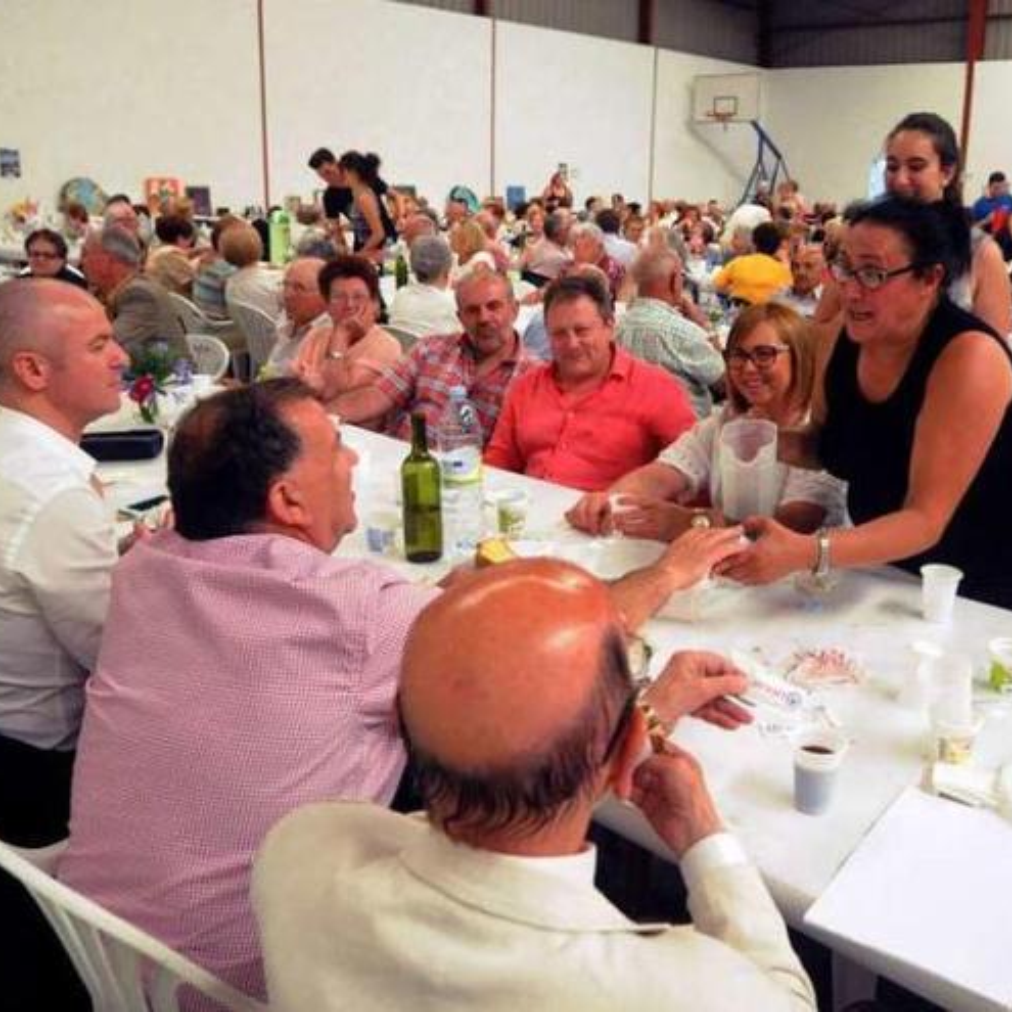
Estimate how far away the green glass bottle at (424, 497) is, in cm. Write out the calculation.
Edges: (417, 412), (424, 563)
Physical size: about 33.8 cm
Apparent size = sqrt((424 - 417)^2 + (563 - 412)^2) = 151 px
Focal length: about 1090 px
Distance from the camera = focal length * physical size / apparent size = 1090 * 33.8 / 151 = 244.0 cm
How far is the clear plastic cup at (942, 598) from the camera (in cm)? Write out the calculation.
Edges: (942, 564), (942, 626)
Physical size: about 11.3 cm
Apparent size = 626 - 564 = 62 px
Distance from the camera = focal length * physical size / apparent size = 1090 * 11.3 / 62 = 198.7 cm
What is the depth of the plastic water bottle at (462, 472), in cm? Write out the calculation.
Edges: (459, 384), (459, 560)
Physical size: about 39.1 cm
Apparent size = 560 - 384 = 176 px
Distance from the camera = focal length * physical size / apparent size = 1090 * 39.1 / 176 = 242.2 cm
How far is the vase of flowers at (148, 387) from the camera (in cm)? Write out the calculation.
Edges: (151, 341), (149, 424)
Physical size: about 29.1 cm
Apparent size = sqrt((151 - 149)^2 + (424 - 341)^2) = 83 px
Distance from the camera = focal length * physical size / apparent size = 1090 * 29.1 / 83 = 382.2 cm
